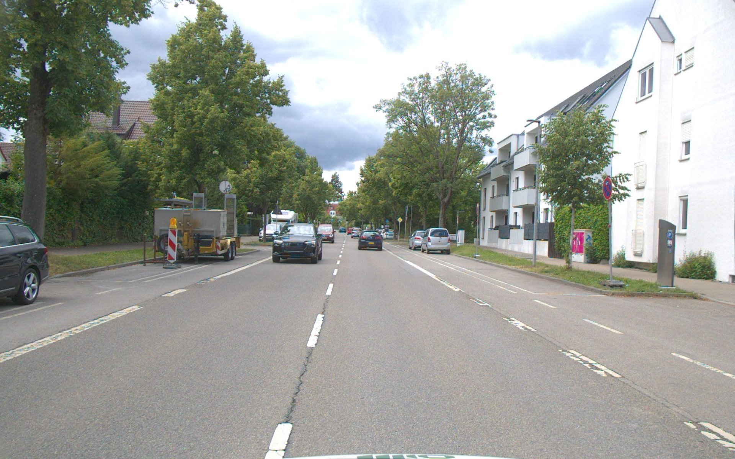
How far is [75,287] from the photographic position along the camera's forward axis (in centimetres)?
1452

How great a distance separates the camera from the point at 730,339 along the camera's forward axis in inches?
373

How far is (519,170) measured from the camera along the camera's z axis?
1927 inches

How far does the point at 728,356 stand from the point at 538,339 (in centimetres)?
245

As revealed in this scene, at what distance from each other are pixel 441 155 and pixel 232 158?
34236 mm

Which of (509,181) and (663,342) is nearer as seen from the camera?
(663,342)

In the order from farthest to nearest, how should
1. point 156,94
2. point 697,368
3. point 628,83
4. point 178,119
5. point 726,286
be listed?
point 156,94 > point 178,119 > point 628,83 > point 726,286 > point 697,368

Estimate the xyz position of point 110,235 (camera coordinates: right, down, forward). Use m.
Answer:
(-13.15, 0.44, 30.90)

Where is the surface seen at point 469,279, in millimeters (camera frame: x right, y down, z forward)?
(3122, 1659, 19990)

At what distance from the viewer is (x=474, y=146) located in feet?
171

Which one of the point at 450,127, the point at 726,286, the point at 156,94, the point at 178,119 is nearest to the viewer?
the point at 726,286

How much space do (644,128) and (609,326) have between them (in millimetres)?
17831

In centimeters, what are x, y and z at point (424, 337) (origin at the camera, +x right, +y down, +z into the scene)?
(75, 156, 905)

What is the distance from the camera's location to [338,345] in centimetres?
828

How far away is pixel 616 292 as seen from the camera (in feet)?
52.1

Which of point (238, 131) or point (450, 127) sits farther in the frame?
point (450, 127)

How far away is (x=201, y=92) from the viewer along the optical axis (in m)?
31.5

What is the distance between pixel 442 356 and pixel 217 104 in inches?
1075

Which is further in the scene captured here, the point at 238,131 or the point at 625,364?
the point at 238,131

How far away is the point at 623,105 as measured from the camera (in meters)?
29.4

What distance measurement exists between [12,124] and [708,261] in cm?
2245

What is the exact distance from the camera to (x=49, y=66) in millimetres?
17241

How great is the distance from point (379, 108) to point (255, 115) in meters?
22.8
